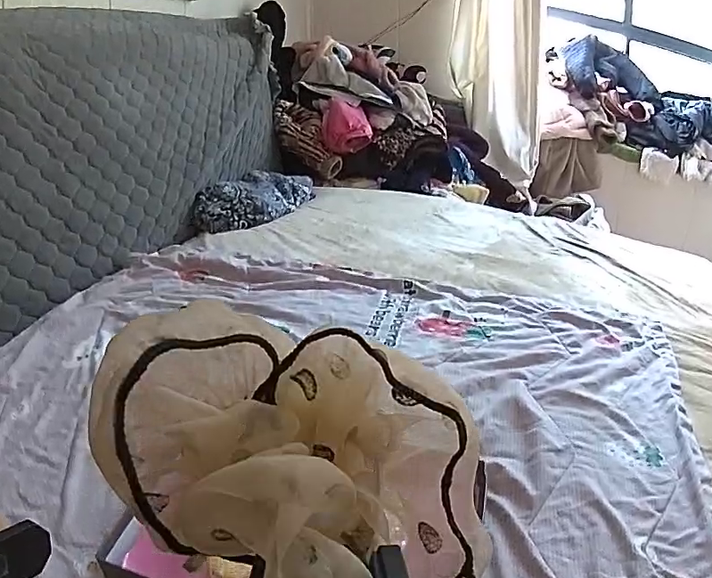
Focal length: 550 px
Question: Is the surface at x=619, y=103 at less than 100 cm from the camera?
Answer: no

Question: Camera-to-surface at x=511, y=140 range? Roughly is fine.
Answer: In camera coordinates, the surface at x=511, y=140 has a depth of 239 cm.

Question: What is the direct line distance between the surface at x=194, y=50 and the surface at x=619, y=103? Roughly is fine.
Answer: The distance separating the surface at x=194, y=50 and the surface at x=619, y=103 is roughly 215 cm.

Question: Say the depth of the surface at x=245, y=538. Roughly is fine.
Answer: From where the picture was taken, the surface at x=245, y=538 is about 9 cm away.

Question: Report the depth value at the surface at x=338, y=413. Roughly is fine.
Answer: From where the picture was taken, the surface at x=338, y=413 is about 12 cm away.

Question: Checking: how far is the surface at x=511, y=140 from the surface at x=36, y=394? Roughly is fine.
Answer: The vector from the surface at x=511, y=140 to the surface at x=36, y=394 has a length of 224 cm.

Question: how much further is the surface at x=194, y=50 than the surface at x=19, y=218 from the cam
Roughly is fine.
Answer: The additional distance from the camera to the surface at x=194, y=50, beyond the surface at x=19, y=218, is 57 cm.

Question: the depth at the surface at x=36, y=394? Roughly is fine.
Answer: From the lens, the surface at x=36, y=394 is about 63 cm away.

